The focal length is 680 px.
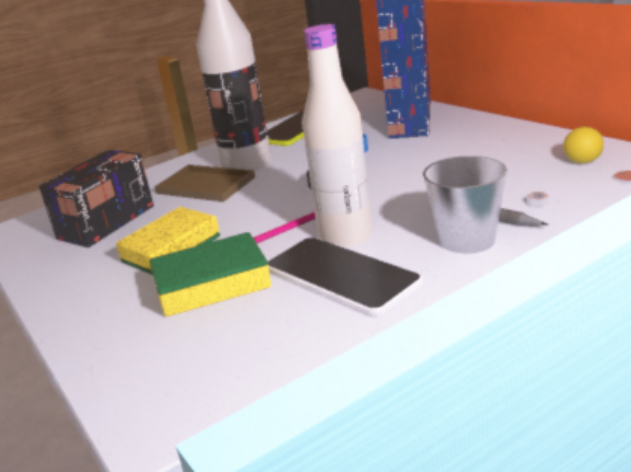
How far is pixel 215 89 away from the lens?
0.924 meters

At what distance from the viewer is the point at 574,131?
849 millimetres

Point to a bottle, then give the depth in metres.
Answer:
(230, 76), 0.911 metres

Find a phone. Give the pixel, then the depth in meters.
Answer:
[346, 275], 0.689 meters

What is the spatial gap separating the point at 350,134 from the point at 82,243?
371 millimetres

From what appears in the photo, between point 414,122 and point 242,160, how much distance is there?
0.252 meters

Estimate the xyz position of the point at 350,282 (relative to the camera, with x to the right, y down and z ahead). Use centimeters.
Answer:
(3.3, 4.5, 67.6)

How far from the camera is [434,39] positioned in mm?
1112

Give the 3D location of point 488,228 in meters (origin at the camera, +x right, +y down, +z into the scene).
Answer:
(0.166, -0.008, 0.700)

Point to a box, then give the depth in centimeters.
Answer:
(97, 196), 82.9 centimeters

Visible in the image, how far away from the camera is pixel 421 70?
964mm

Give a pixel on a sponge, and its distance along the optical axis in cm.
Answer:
(168, 237), 76.7 cm

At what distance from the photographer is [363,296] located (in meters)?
0.653

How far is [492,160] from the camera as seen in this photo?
715 mm

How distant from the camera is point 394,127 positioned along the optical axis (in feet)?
3.314

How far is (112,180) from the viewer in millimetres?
846

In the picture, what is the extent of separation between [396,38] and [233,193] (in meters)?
0.307
